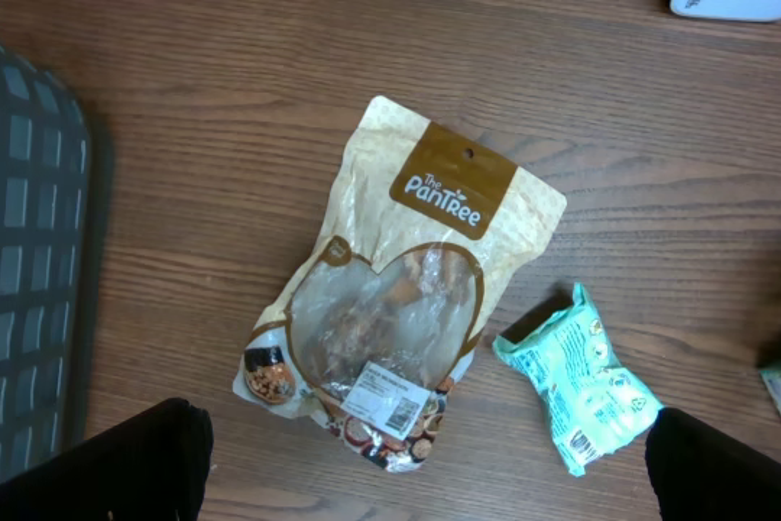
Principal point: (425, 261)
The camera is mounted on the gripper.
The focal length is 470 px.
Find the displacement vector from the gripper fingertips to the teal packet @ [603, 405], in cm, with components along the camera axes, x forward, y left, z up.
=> (21.6, -12.0, -6.2)
